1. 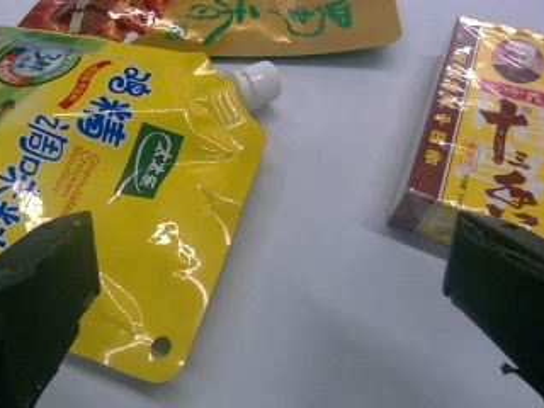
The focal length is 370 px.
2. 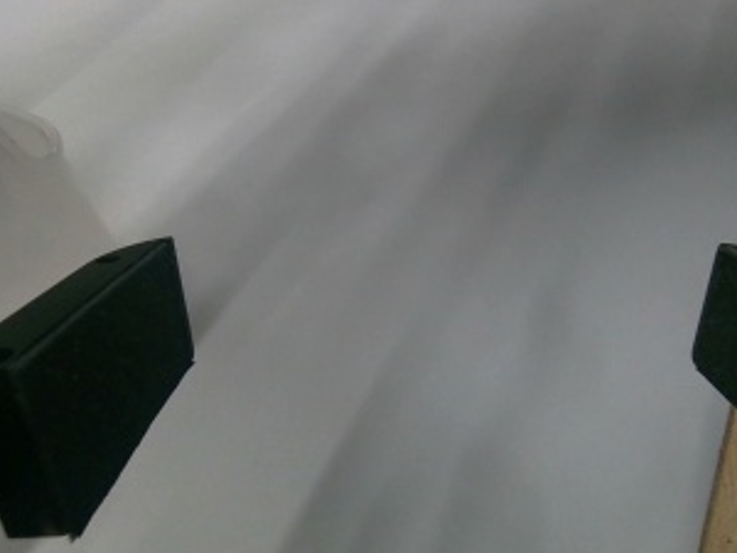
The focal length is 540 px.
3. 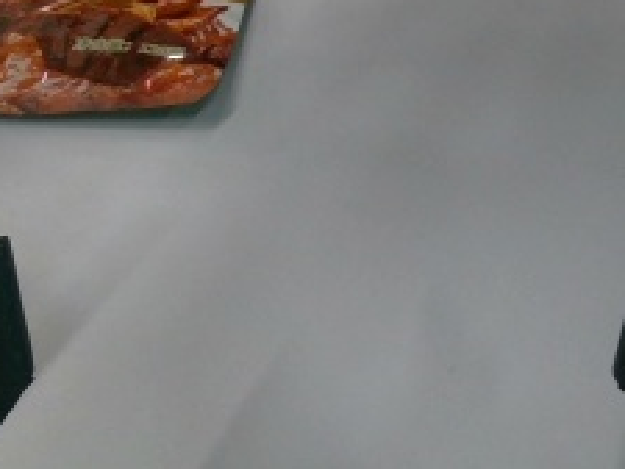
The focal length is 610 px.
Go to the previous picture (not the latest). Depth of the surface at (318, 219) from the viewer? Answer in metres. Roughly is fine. Looks like 0.19m.
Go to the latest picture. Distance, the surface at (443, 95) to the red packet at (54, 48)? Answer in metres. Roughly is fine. It comes to 0.15m.
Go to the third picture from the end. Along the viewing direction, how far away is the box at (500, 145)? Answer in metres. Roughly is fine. 0.15m.
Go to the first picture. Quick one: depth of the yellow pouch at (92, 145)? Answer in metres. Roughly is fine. Approximately 0.15m.
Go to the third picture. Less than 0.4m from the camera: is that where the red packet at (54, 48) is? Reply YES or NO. YES
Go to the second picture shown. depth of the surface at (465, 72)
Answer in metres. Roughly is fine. It's about 0.23m away.
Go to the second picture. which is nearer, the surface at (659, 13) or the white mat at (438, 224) It looks like the white mat at (438, 224) is nearer.
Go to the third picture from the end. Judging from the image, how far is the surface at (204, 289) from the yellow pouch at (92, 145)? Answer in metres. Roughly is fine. Close to 0.08m.
